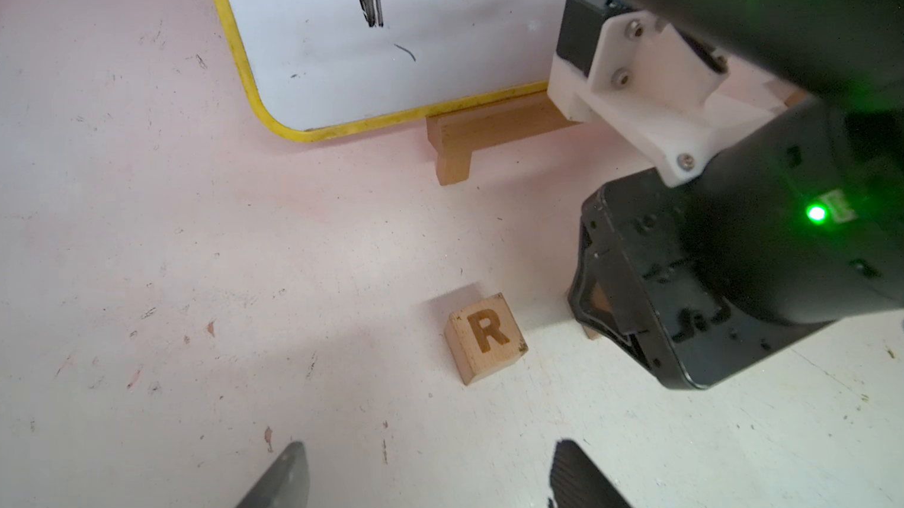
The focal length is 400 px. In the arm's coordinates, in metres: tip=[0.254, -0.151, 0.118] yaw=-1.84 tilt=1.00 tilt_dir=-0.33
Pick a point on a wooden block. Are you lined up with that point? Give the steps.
Wooden block: pixel (481, 330)
Where the gripper would land if it went straight down: (408, 477)
Error right in the picture ≈ 0.031 m
Error up in the picture ≈ 0.056 m
Picture right, in the arm's axes = (cos(yaw), sin(yaw)) = (cos(-1.84), sin(-1.84)) = (-0.266, -0.964)
Picture up, in the arm's axes = (-sin(yaw), cos(yaw)) = (0.964, -0.266)
Move = error right × picture right + error up × picture up = 0.031 × (-0.266, -0.964) + 0.056 × (0.964, -0.266) = (0.046, -0.045) m
New position = tip + move = (0.254, -0.151) + (0.046, -0.045) = (0.300, -0.196) m
Length of the move = √(0.046² + (-0.045)²) = 0.064 m
Lined up (within 0.02 m)? 0.064 ≥ 0.02, so no
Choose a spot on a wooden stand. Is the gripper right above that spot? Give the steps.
Wooden stand: pixel (465, 131)
Where the gripper would land if it went straight down: (408, 477)
Error right in the picture ≈ 0.024 m
Error up in the picture ≈ 0.148 m
Picture right, in the arm's axes = (cos(yaw), sin(yaw)) = (cos(-1.84), sin(-1.84)) = (-0.266, -0.964)
Picture up, in the arm's axes = (-sin(yaw), cos(yaw)) = (0.964, -0.266)
Move = error right × picture right + error up × picture up = 0.024 × (-0.266, -0.964) + 0.148 × (0.964, -0.266) = (0.136, -0.063) m
New position = tip + move = (0.254, -0.151) + (0.136, -0.063) = (0.390, -0.214) m
Length of the move = √(0.136² + (-0.063)²) = 0.150 m
Lined up (within 0.02 m)? 0.150 ≥ 0.02, so no
